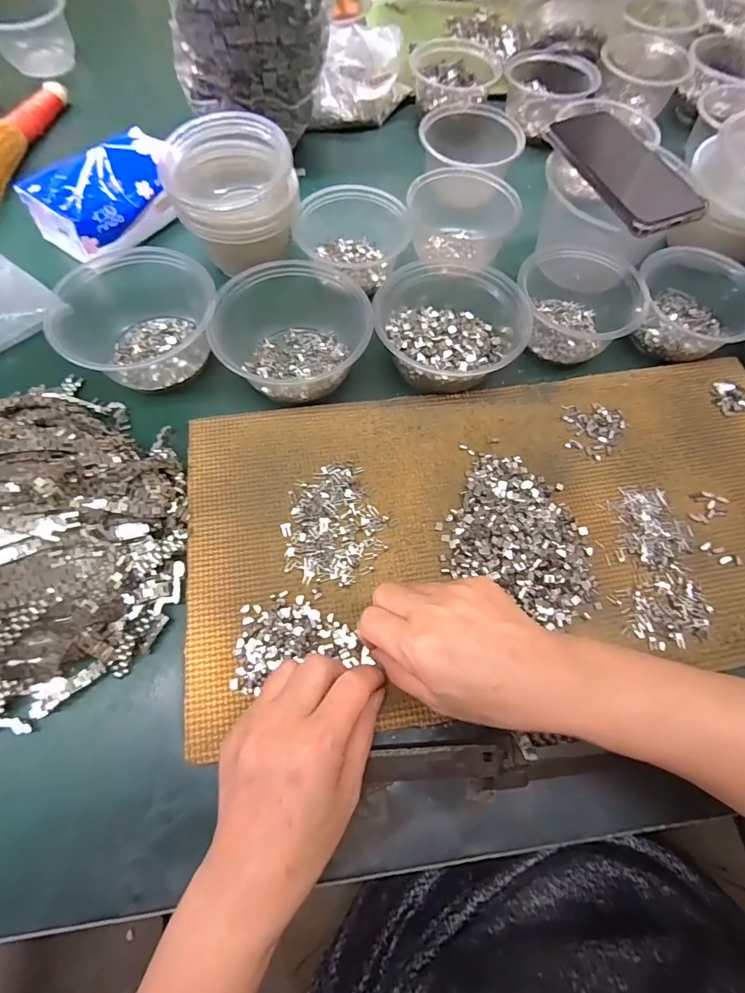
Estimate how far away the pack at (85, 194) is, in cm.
44.6
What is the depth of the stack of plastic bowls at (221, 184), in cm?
42.1
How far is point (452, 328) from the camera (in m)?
0.375
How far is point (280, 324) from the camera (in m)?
0.361
